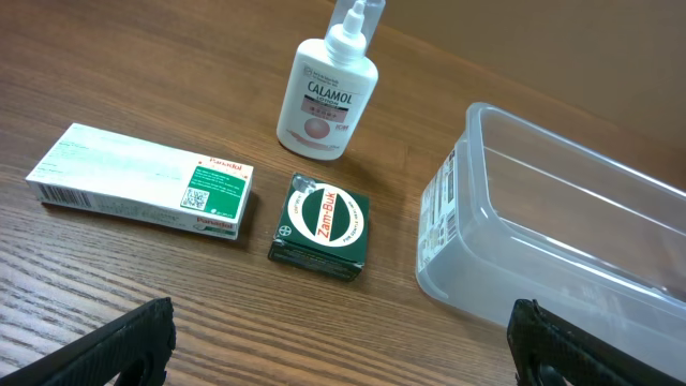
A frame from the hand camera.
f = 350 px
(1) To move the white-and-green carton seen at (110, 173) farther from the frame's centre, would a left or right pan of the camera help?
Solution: right
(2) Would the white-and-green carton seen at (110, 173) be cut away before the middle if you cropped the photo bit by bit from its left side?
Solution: yes
